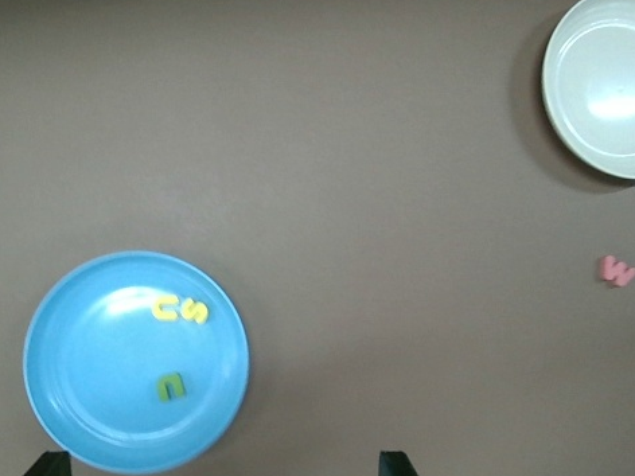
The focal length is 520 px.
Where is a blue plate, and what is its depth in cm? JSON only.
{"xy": [137, 357], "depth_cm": 48.3}
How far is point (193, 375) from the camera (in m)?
0.487
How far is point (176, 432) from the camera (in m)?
0.482
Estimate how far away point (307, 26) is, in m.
0.514
